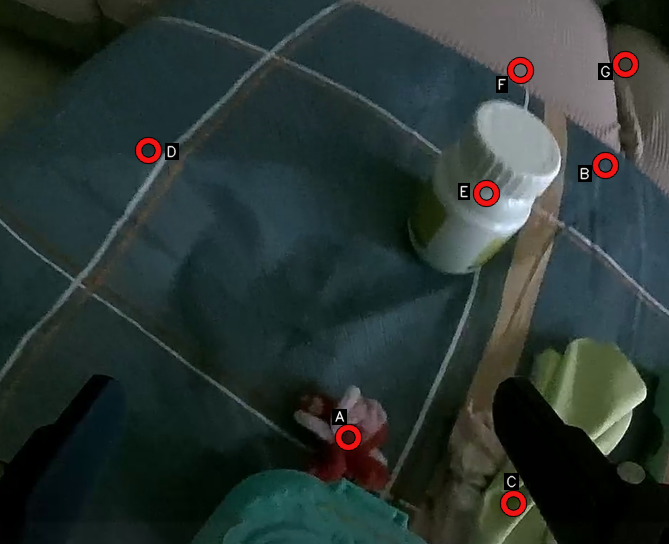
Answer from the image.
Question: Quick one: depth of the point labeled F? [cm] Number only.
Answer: 39.9

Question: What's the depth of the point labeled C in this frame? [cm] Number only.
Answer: 17.4

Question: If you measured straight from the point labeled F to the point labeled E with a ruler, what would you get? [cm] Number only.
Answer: 29.7

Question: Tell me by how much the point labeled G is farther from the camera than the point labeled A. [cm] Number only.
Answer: 35.5

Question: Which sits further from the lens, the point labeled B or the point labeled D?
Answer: point labeled B

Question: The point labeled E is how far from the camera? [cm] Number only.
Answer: 19.6

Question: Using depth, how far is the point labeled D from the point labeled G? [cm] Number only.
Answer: 72.8

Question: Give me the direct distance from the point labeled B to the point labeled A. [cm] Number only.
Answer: 33.2

